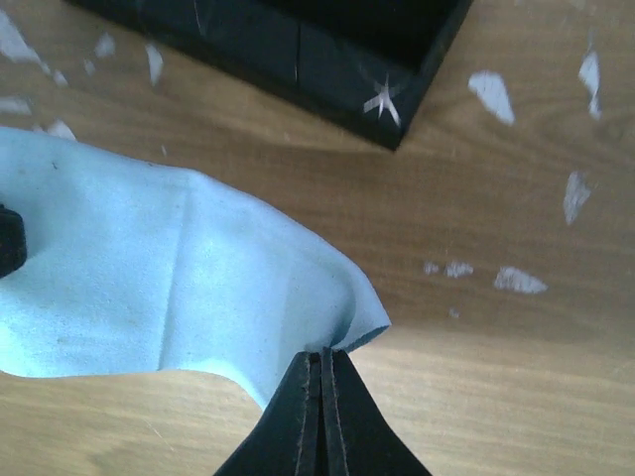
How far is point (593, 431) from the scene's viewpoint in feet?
0.472

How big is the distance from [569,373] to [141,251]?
15.8 centimetres

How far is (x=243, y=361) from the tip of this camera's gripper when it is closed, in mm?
38

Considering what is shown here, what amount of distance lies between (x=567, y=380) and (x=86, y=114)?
222mm

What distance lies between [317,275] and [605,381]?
12.3cm

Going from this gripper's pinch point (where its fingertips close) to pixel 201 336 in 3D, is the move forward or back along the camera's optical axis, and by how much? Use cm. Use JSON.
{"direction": "forward", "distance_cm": 3.3}

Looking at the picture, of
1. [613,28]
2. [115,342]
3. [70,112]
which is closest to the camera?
[115,342]

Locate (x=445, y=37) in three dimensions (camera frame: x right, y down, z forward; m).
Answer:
(0.039, -0.062, 0.117)

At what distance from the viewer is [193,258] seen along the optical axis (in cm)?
12.4

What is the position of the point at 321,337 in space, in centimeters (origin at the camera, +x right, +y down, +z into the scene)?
(0.1, 2.5, 9.8)

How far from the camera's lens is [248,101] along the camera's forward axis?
0.513ft

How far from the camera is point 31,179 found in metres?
0.100

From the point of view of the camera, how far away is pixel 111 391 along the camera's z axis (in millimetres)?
170

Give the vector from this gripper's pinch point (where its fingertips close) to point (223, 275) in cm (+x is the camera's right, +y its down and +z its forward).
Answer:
(-3.1, -2.2, 2.7)

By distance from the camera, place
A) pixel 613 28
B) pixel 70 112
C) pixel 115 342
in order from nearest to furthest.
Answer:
pixel 115 342 → pixel 613 28 → pixel 70 112

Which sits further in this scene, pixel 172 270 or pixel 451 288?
pixel 451 288

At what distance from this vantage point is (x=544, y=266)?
0.144 metres

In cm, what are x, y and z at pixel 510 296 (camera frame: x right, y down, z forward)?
(7.2, 2.1, 14.6)

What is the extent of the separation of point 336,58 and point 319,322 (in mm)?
79

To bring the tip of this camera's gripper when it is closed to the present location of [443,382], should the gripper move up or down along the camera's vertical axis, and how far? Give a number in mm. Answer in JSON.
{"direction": "down", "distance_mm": 23}

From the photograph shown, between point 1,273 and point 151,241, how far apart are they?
1.47 inches

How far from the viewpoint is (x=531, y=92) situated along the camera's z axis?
0.142 metres

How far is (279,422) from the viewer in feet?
0.199

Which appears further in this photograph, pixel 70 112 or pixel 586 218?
pixel 70 112

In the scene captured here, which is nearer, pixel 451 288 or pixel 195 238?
pixel 195 238

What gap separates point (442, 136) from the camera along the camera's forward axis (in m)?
0.147

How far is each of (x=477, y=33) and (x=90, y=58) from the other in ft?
0.521
